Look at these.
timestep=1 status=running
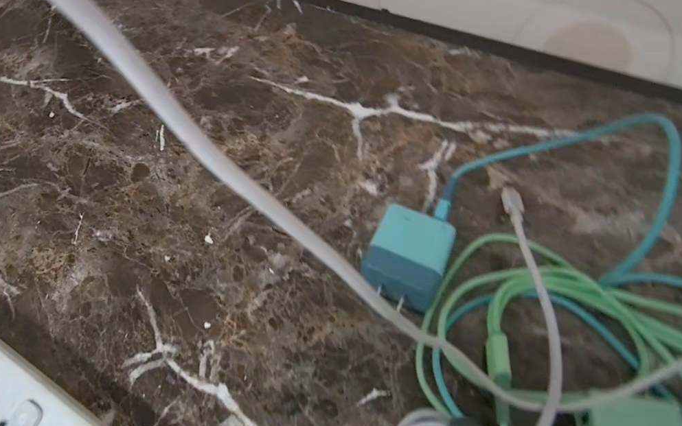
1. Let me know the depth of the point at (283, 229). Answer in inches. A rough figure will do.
12 inches
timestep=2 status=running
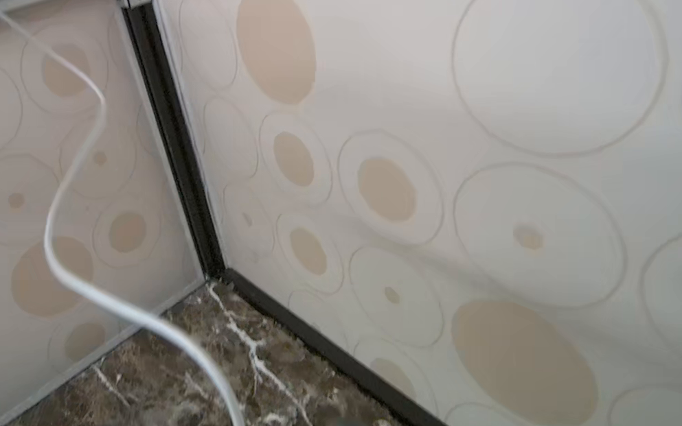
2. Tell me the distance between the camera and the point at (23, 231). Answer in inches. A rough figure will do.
19 inches
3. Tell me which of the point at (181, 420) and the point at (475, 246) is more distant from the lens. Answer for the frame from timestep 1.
The point at (475, 246)
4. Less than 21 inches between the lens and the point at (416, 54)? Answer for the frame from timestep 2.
Yes
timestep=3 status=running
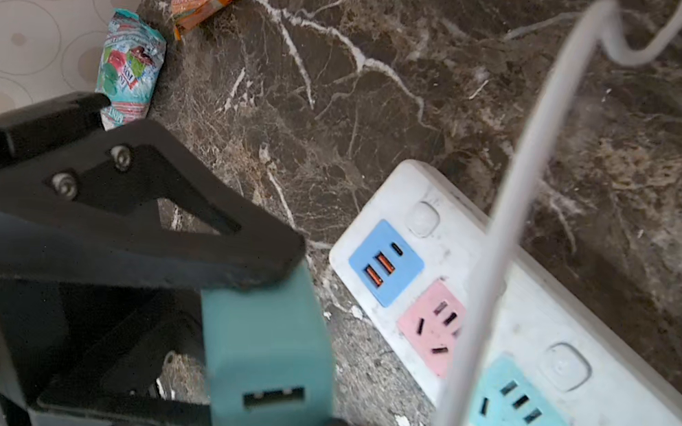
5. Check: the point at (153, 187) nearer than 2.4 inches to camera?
No
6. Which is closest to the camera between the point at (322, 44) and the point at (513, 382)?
The point at (513, 382)
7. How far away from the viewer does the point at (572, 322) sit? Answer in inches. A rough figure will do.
9 inches
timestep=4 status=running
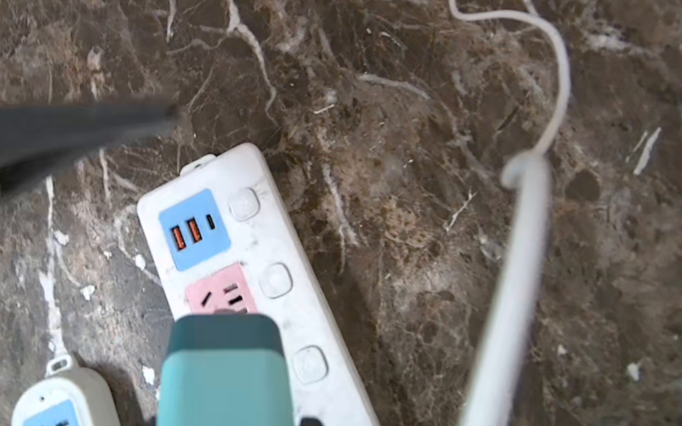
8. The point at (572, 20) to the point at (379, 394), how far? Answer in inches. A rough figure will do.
9 inches
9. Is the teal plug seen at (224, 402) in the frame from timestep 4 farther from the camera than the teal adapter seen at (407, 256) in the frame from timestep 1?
No
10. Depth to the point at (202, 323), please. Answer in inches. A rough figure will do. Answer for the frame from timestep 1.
11 inches
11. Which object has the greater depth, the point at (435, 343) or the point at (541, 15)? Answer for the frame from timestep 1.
The point at (541, 15)
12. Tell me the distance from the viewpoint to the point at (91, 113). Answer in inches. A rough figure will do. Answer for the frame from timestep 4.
4 inches
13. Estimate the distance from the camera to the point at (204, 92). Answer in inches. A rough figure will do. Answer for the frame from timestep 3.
17 inches
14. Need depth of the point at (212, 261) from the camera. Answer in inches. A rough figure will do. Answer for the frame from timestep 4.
10 inches
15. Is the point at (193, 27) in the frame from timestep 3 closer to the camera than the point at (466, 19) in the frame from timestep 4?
No
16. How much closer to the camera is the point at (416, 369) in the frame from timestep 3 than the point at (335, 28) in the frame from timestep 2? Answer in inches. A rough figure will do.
4 inches
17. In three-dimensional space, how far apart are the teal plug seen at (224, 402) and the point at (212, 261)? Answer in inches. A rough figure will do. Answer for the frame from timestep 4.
6 inches
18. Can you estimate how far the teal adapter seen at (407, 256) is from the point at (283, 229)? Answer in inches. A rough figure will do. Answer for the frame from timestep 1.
3 inches
